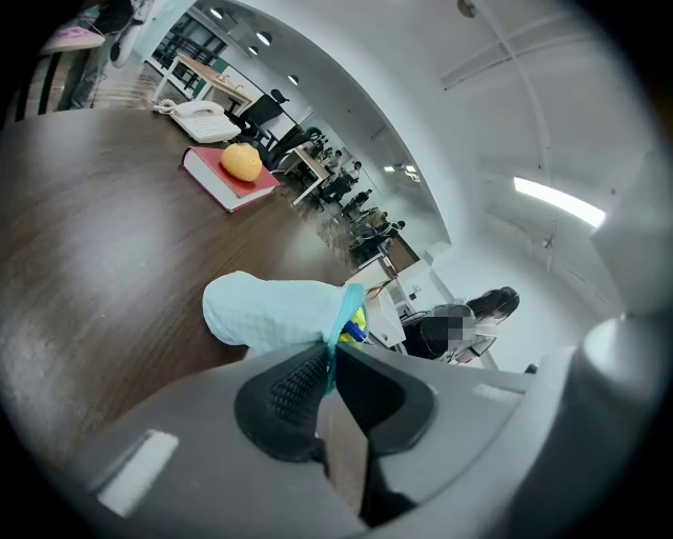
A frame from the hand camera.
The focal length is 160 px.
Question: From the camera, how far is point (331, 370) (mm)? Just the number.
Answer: 101

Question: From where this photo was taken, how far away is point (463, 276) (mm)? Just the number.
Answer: 2463

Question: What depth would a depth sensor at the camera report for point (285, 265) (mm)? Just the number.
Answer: 375

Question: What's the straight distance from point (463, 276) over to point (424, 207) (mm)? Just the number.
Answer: 2648

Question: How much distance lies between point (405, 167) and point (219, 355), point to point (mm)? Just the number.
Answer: 5397

